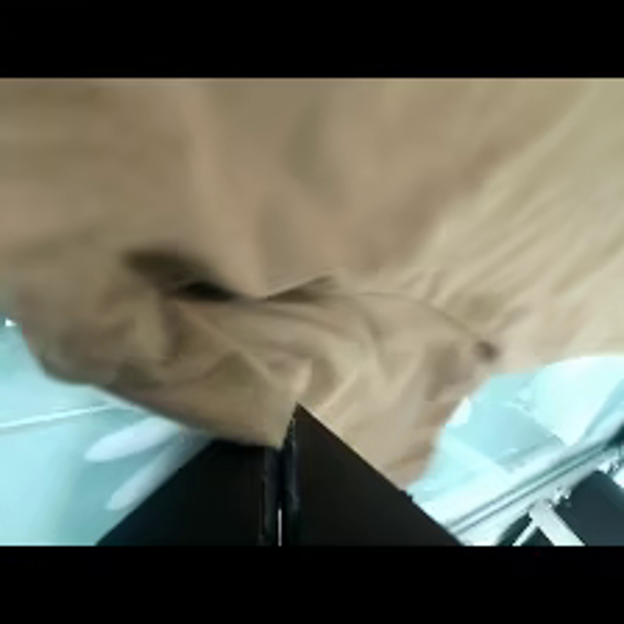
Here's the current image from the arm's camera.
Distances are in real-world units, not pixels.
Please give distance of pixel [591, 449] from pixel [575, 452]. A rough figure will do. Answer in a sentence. The straight-line distance between pixel [591, 449] and pixel [575, 452] is 6 cm.
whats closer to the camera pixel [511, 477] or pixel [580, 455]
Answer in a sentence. Comparing pixel [511, 477] and pixel [580, 455], the smaller distance from the camera belongs to pixel [511, 477].
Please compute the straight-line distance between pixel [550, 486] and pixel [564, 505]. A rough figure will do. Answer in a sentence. Going straight from pixel [550, 486] to pixel [564, 505] covers 4 cm.
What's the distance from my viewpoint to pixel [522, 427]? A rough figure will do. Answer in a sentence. Seen from the camera, pixel [522, 427] lies at a depth of 47 cm.
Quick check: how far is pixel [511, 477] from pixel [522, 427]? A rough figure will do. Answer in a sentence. Going straight from pixel [511, 477] to pixel [522, 427] covers 9 cm.
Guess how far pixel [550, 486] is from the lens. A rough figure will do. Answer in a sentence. Pixel [550, 486] lies at roughly 63 cm from the camera.
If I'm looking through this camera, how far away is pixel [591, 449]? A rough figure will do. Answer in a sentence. Pixel [591, 449] has a depth from the camera of 70 cm.
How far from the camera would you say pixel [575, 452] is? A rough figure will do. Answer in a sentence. The image puts pixel [575, 452] at a depth of 65 cm.
